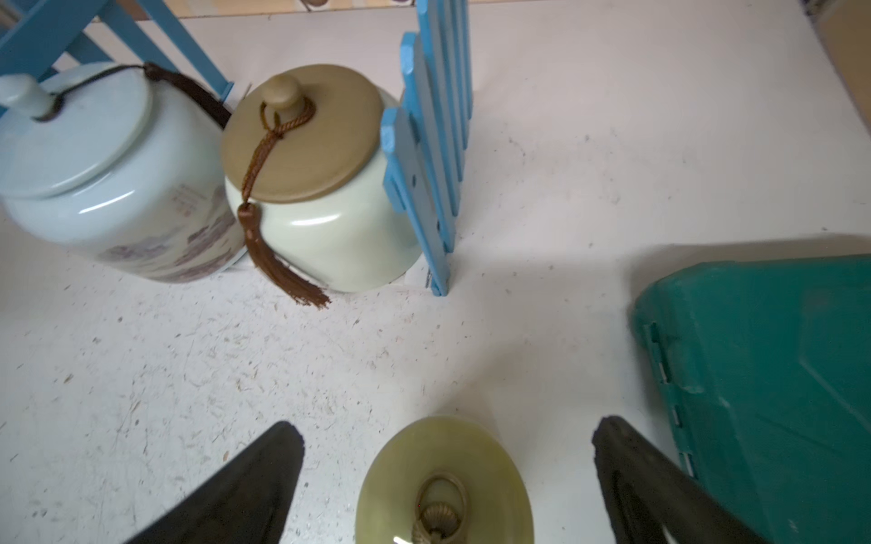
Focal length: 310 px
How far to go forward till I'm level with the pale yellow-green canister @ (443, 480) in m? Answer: 0.018
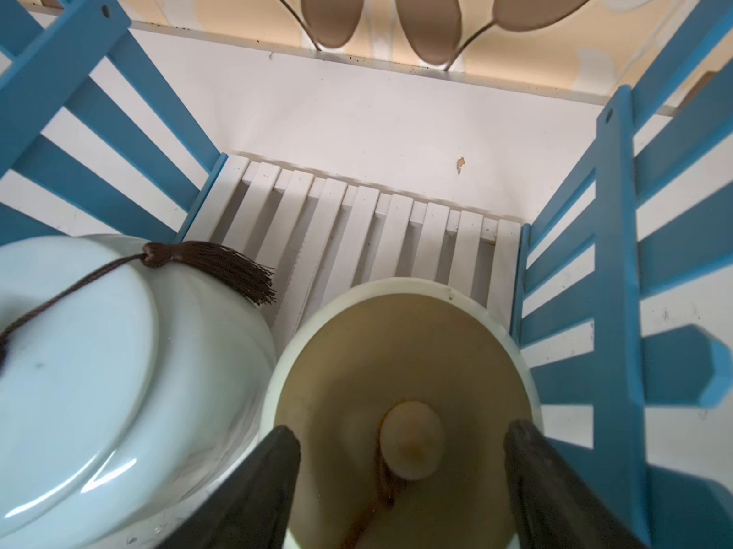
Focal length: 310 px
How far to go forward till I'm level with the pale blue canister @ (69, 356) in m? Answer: 0.018
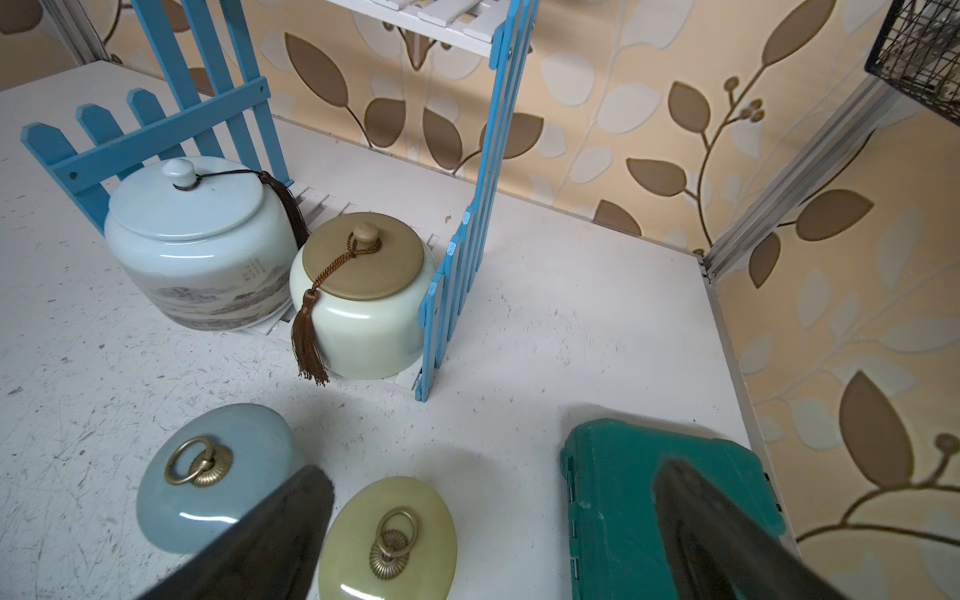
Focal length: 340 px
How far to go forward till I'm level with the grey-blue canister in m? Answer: 0.067
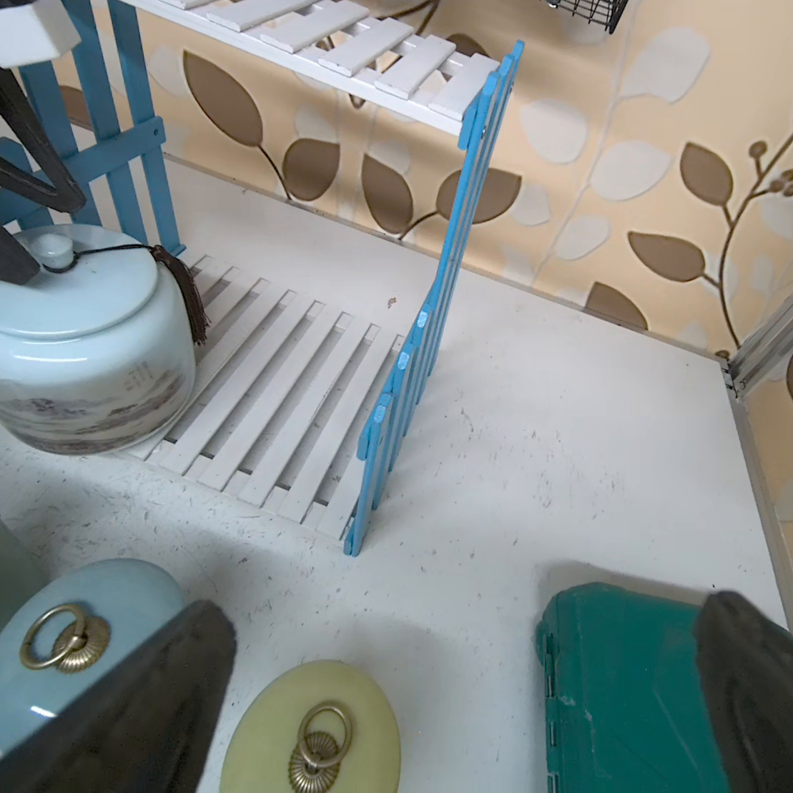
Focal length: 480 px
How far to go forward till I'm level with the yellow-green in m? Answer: 0.065
